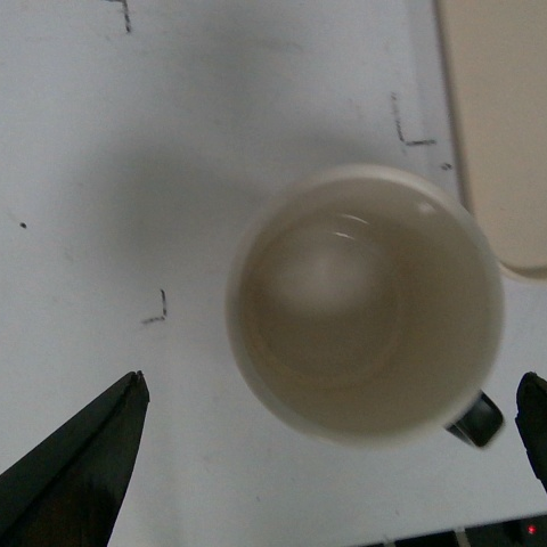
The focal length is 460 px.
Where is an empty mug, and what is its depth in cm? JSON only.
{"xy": [364, 301], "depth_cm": 23.6}
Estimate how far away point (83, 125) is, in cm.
23.2
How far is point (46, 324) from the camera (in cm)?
22.3
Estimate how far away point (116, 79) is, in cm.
23.5
